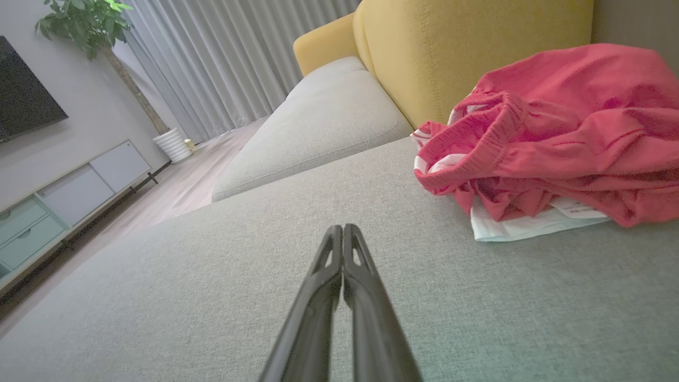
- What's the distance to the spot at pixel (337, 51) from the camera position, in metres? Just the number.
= 2.539
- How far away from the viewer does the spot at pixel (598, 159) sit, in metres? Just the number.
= 0.152
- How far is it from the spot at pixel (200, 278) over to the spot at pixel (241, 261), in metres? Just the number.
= 0.050
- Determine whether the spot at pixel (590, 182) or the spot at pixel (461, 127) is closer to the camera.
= spot at pixel (590, 182)
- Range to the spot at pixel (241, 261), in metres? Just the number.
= 0.279
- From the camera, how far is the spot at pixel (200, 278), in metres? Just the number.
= 0.282
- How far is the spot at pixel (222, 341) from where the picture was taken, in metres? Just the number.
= 0.207
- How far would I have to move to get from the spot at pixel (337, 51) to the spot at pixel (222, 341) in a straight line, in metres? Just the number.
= 2.877
